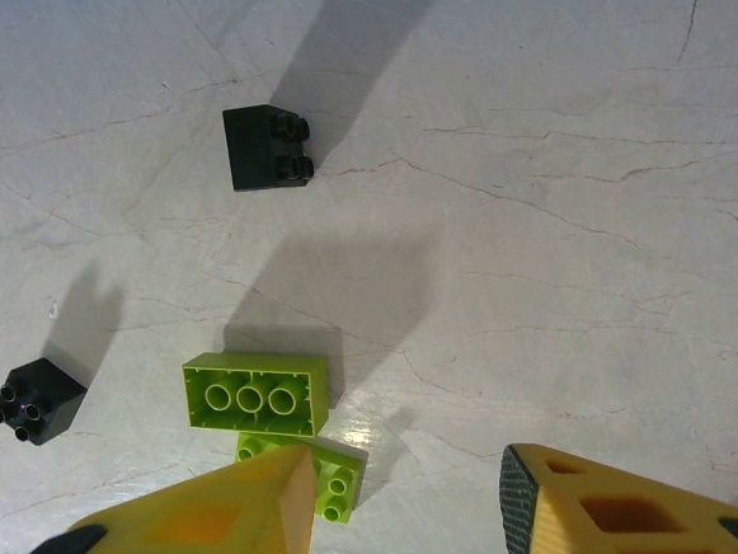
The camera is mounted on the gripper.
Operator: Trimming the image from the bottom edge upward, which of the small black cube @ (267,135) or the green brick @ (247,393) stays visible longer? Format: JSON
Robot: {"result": "the small black cube"}
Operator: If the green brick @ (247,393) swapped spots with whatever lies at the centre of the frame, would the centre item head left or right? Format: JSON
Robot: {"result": "left"}
